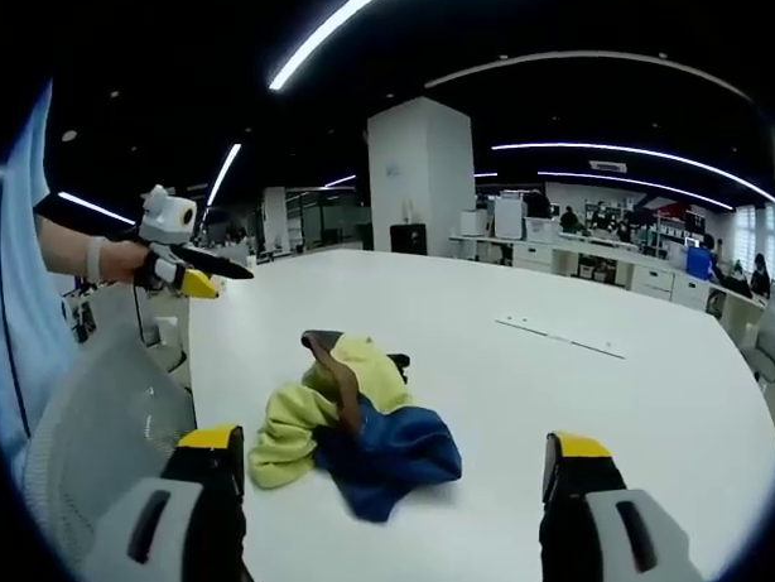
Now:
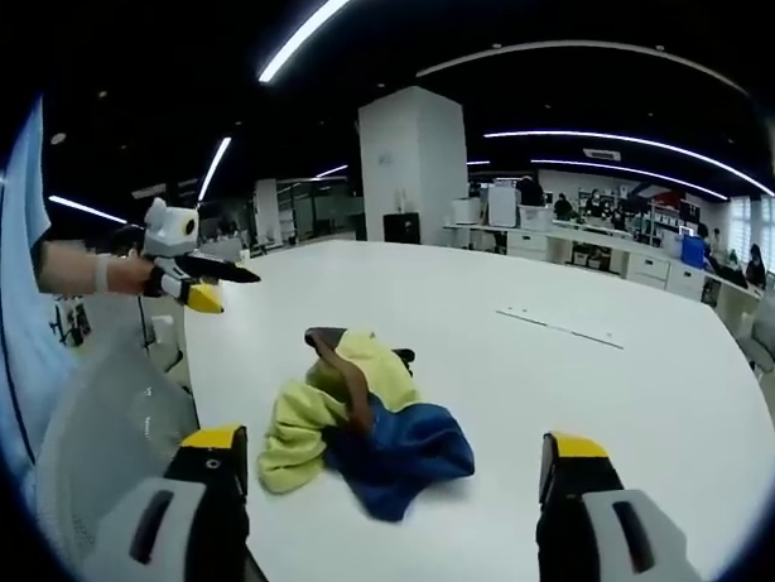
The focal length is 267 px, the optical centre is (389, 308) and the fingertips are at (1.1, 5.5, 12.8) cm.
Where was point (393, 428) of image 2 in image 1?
[382, 430]
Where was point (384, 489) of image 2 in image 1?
[371, 490]
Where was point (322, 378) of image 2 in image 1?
[318, 380]
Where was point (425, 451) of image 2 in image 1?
[413, 453]
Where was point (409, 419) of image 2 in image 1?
[399, 422]
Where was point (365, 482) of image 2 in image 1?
[353, 483]
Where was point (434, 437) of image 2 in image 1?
[422, 439]
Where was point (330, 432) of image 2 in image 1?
[321, 431]
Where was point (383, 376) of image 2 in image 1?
[375, 380]
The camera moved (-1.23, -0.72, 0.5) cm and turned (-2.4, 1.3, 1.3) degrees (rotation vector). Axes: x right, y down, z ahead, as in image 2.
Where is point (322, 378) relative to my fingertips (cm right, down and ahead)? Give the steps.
Same point in image 1: (318, 380)
Lens distortion: small
With the camera's turn undone = (318, 380) rotated by (2.4, -1.3, -1.3) degrees = (314, 370)
Shift in x = 314 − 322 = -8 px, too small to triangulate
Estimated depth ≈ 29.8 cm
Right of the camera ≈ -7.8 cm
Down from the camera ≈ 8.1 cm
Offset = (right, down, depth) − fingertips = (-7.8, 8.1, 29.8) − (1.1, 5.5, 12.8) = (-8.9, 2.6, 17.0) cm
Would closing now pinch that exact spot? no
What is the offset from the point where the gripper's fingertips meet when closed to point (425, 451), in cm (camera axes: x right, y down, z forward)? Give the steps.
Same point in image 1: (413, 453)
Lens distortion: too large to triangulate
Estimated depth ≈ 19.9 cm
Right of the camera ≈ 3.1 cm
Down from the camera ≈ 11.9 cm
Offset = (right, down, depth) − fingertips = (3.1, 11.9, 19.9) − (1.1, 5.5, 12.8) = (2.0, 6.4, 7.1) cm
Would closing now pinch that exact spot? no
